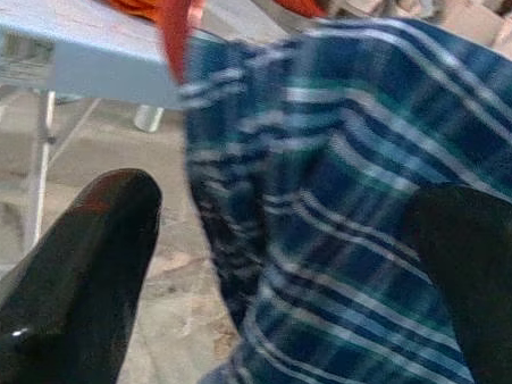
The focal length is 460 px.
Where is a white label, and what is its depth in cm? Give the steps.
Pixel: (24, 59)
Endpoints: (21, 81), (26, 36)
Apparent span = √((26 - 21)² + (81 - 36)²) = 45 px
True span ≈ 3.2 cm
Distance from the camera = focal length · true span / apparent span = 460 · 3.2 / 45 = 32.7 cm
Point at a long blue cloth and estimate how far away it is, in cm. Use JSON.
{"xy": [317, 130], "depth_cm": 9.5}
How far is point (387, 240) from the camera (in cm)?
10.4
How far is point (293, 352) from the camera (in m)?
0.11
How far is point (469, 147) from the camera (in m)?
0.10
